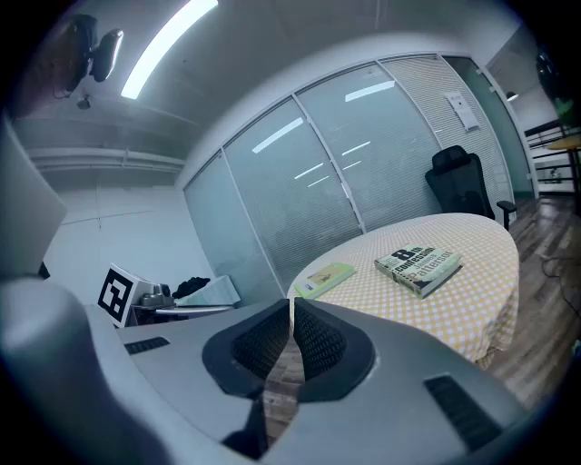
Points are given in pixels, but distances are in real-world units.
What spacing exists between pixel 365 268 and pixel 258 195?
1290mm

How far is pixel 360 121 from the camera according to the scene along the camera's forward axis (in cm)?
99.8

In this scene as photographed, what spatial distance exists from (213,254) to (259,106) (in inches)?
81.48

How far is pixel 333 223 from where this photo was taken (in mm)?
1271

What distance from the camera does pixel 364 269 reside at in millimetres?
513

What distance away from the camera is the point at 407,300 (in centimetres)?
25.9

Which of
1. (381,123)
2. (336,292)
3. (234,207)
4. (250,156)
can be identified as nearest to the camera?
(336,292)

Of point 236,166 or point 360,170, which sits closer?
point 360,170

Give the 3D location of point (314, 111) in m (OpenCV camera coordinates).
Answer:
(0.215, -1.209, 1.110)

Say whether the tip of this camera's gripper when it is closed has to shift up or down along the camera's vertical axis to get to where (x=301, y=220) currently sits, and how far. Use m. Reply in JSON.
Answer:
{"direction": "up", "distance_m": 0.171}

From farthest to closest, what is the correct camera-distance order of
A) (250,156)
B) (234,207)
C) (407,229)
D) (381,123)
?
(234,207)
(250,156)
(381,123)
(407,229)

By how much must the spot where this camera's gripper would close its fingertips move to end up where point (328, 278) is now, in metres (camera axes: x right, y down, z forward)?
(0.147, 0.132, 0.420)

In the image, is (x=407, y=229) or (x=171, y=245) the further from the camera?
(x=171, y=245)

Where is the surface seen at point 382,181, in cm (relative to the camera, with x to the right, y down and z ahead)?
(79.0, -44.9, 105.2)

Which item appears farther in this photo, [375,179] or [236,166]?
[236,166]

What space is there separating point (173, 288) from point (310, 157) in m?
2.368

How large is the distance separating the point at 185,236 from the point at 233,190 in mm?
1131

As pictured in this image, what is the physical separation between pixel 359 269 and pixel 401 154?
1.167 meters

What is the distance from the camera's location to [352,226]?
1.219 m

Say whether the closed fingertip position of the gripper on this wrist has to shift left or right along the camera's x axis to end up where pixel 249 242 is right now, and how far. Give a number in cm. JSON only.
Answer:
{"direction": "left", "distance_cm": 52.0}

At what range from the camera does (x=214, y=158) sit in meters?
1.577

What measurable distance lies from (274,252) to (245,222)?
0.503 metres

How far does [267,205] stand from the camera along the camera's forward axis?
1.454 metres

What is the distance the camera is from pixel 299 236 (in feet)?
4.600

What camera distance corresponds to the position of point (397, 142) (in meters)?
0.933

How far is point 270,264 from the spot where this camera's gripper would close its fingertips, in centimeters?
152.1

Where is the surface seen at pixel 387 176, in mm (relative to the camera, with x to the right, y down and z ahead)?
(830, -489, 1030)
